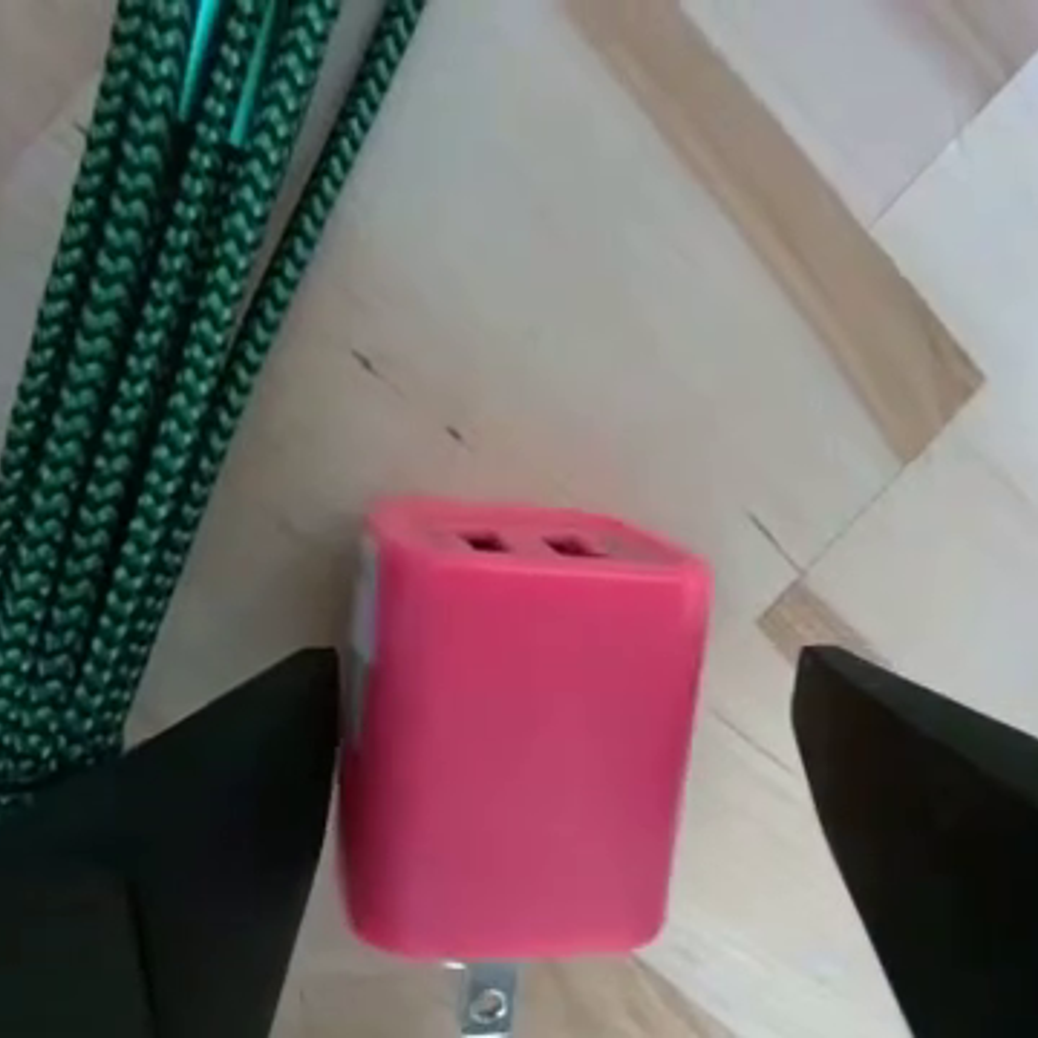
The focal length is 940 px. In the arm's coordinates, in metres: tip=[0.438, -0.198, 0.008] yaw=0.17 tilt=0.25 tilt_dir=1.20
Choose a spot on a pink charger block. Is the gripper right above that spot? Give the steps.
Pink charger block: at (531, 606)
Going straight down, the gripper lands at: (577, 690)
Offset right in the image ≈ -0.008 m
Offset up in the image ≈ 0.016 m
Image right, in the arm's axes = (cos(yaw), sin(yaw)) = (cos(0.17), sin(0.17)) = (0.986, 0.169)
Image up, in the arm's axes = (-sin(yaw), cos(yaw)) = (-0.169, 0.986)
Move = offset right * image right + offset up * image up = -0.008 * (0.986, 0.169) + 0.016 * (-0.169, 0.986) = (-0.011, 0.014) m
Target = tip + move = (0.438, -0.198) + (-0.011, 0.014) = (0.427, -0.184) m
Distance to move = sqrt((-0.011)^2 + 0.014^2) = 0.018 m
Lined up (within 0.02 m)? 0.018 < 0.02, so yes
